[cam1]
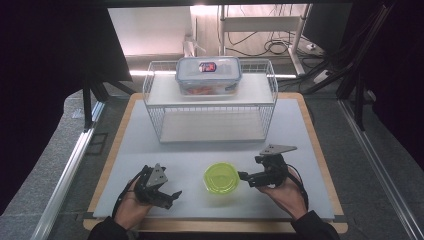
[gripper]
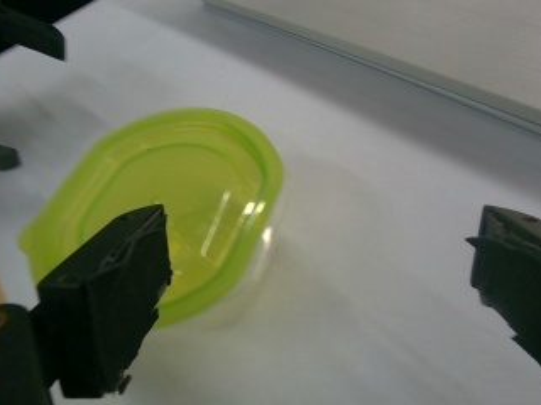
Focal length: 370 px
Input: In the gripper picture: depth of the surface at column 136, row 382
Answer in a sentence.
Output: From the lens, the surface at column 136, row 382 is about 17.9 centimeters away.
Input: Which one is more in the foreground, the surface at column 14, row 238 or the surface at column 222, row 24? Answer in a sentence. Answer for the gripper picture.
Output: Of the surface at column 14, row 238 and the surface at column 222, row 24, nearest the camera position is the surface at column 14, row 238.
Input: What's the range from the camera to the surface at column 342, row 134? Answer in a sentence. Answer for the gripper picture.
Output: As far as I can tell, the surface at column 342, row 134 is 22.9 centimeters from the camera.
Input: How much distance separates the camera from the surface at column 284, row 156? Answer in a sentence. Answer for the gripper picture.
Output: From where the picture was taken, the surface at column 284, row 156 is about 23.2 centimeters away.
